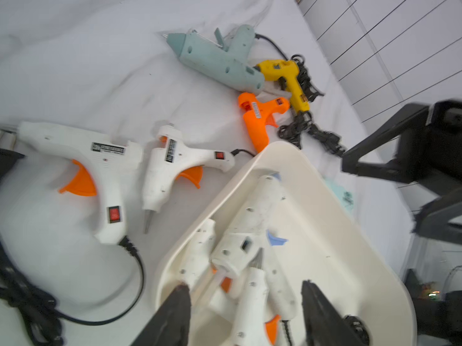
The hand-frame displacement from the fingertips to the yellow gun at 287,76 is 3.9 inches right, 2.3 inches up and 15.6 inches forward.
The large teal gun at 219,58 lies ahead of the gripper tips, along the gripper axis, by 12.1 inches.
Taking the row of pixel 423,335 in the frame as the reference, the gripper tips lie above it.
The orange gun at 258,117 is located 11.5 inches from the end effector's fingertips.
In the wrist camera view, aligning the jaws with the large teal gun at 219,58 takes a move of 1.2 inches left and 3.4 inches up.
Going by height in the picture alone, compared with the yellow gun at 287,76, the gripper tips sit lower.
